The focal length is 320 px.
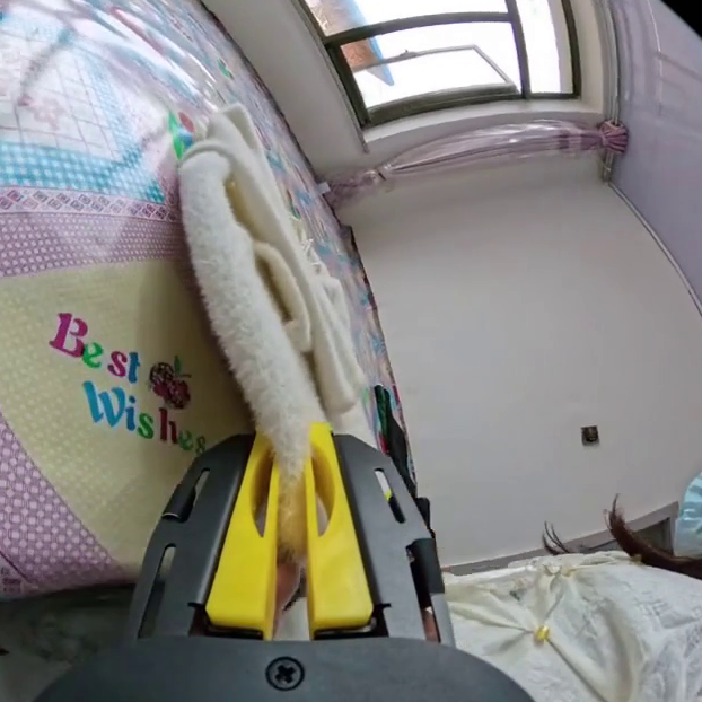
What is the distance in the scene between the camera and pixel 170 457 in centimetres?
17.8

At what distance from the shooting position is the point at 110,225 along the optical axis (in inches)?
7.35

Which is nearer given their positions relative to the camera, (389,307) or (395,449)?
(395,449)

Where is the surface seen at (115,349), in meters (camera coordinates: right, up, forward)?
(-0.145, 0.009, 0.166)

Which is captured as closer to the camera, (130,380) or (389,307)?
(130,380)

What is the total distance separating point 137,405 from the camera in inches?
6.58

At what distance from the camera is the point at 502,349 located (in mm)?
1859

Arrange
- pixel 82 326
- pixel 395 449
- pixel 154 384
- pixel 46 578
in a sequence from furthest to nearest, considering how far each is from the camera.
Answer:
pixel 395 449 > pixel 154 384 > pixel 82 326 > pixel 46 578

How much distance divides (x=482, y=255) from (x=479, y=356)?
2.535 ft

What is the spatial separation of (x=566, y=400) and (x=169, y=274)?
6.431ft

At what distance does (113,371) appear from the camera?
0.159 meters

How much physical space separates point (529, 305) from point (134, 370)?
2.198m

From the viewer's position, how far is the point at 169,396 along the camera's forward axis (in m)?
0.197

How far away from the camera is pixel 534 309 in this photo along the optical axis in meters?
1.905

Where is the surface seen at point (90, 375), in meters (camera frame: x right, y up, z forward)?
(-0.146, -0.006, 0.142)

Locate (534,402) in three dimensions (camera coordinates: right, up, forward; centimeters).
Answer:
(104.8, -23.4, 165.9)

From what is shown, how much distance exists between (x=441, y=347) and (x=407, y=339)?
8.81 inches

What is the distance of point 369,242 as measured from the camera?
2515 millimetres

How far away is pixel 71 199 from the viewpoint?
0.507ft

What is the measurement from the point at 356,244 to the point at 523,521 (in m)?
2.230

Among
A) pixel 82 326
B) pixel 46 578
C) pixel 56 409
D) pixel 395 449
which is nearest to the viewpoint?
pixel 46 578

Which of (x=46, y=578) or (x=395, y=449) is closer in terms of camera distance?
(x=46, y=578)

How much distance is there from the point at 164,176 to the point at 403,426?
172.6cm
